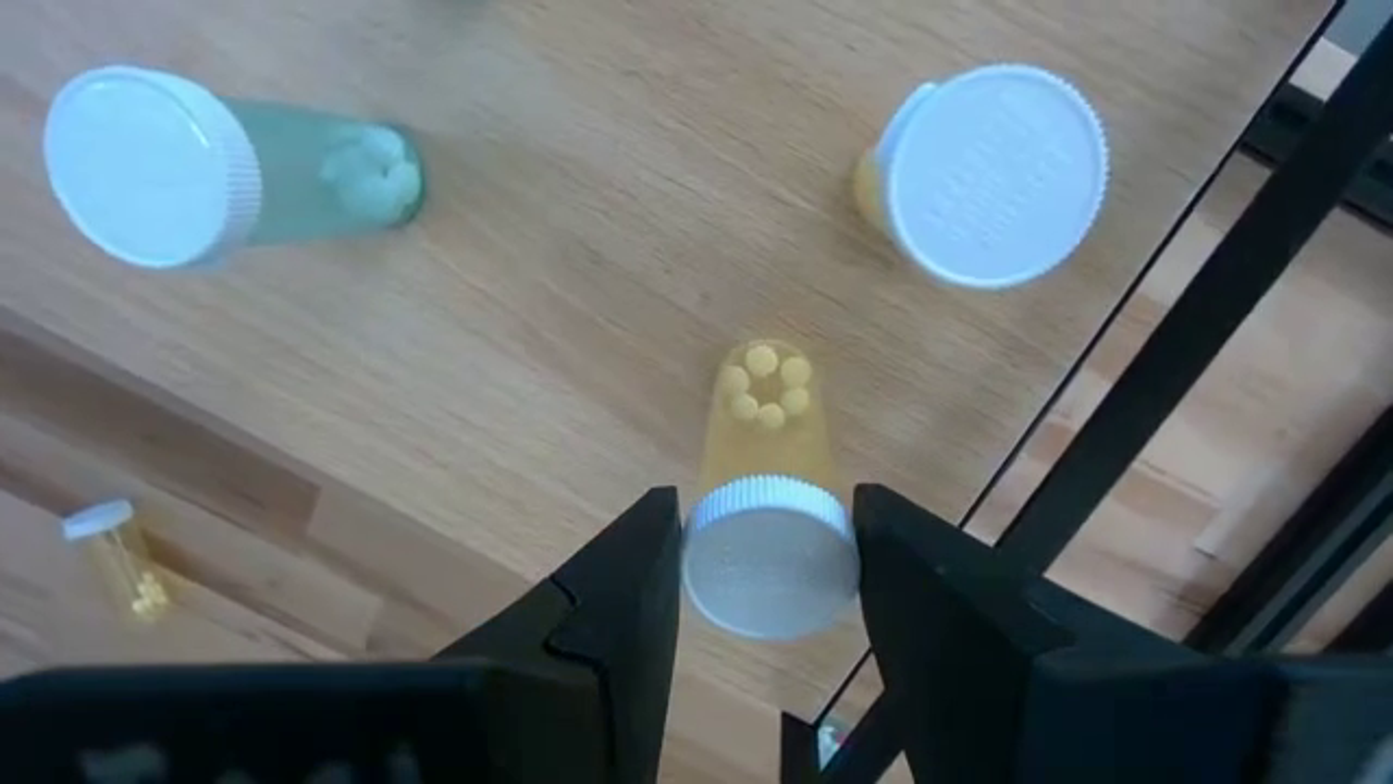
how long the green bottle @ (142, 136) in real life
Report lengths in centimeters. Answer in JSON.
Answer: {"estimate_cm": 5.6}
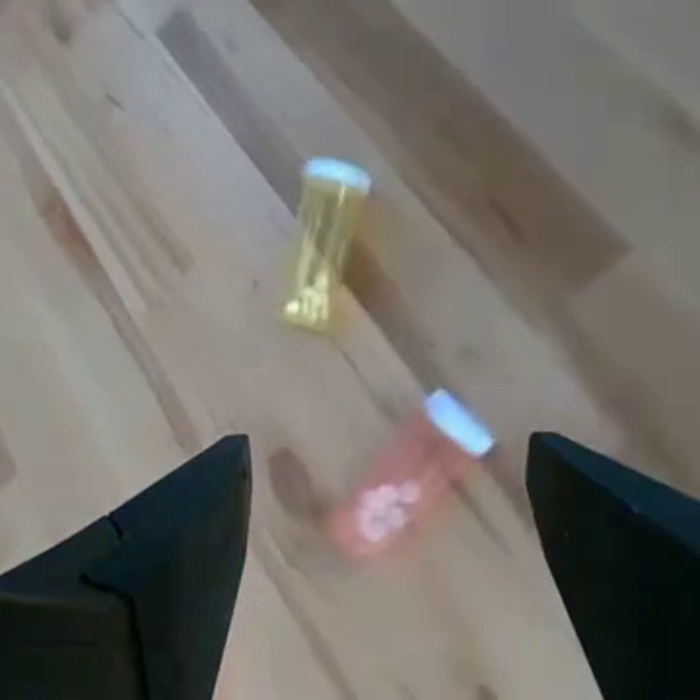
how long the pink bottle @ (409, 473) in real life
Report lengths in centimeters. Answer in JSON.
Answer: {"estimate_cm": 7.1}
